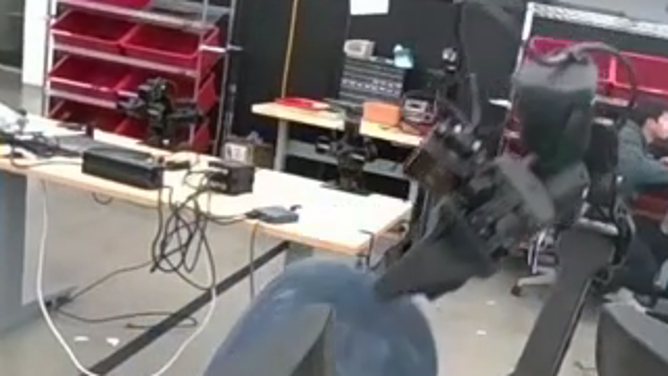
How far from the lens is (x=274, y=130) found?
4.971 m

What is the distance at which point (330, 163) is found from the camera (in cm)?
473.6

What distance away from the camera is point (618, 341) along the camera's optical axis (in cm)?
9.3

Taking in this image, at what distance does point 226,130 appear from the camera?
206.32 inches

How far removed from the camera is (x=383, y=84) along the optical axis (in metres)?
4.992

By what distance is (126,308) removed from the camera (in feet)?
10.612

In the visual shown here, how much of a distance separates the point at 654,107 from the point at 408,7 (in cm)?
189.2

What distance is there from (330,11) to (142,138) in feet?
8.657

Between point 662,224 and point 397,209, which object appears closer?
point 397,209

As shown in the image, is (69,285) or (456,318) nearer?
(69,285)

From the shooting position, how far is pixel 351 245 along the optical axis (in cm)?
197.1

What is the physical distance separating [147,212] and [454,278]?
432.7cm

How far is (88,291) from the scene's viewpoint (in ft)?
11.040

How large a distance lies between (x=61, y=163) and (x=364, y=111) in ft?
9.184

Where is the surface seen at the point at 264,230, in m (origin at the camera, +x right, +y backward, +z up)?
(-0.199, -2.014, -0.127)

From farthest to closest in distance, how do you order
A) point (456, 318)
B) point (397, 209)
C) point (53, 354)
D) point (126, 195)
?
1. point (456, 318)
2. point (53, 354)
3. point (397, 209)
4. point (126, 195)

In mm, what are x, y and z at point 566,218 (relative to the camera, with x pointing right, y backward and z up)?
(193, -543, -25)

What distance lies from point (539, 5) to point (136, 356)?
139.31 inches

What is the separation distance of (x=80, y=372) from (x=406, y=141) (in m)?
2.512

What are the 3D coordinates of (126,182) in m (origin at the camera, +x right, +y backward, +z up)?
(-0.652, -2.235, 0.013)

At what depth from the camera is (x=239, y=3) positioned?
525.9 centimetres

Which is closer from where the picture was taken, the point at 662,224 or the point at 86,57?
the point at 662,224

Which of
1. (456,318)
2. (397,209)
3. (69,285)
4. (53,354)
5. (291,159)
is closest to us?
(397,209)
